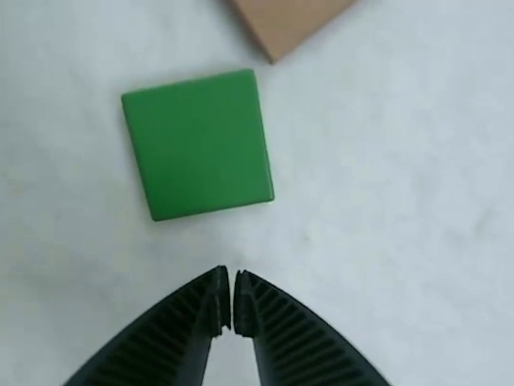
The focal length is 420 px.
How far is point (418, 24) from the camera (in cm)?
11.6
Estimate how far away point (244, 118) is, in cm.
11.1
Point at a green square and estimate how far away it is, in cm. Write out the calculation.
Pixel: (198, 143)
Edge pixels: (187, 81), (210, 212)
Span in pixels = √((210 − 187)² + (212 − 81)²) = 133 px
Actual span ≈ 3.5 cm
Distance from the camera = focal length × actual span ÷ span in pixels = 420 × 3.5 ÷ 133 = 11.1 cm
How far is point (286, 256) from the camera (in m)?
0.134
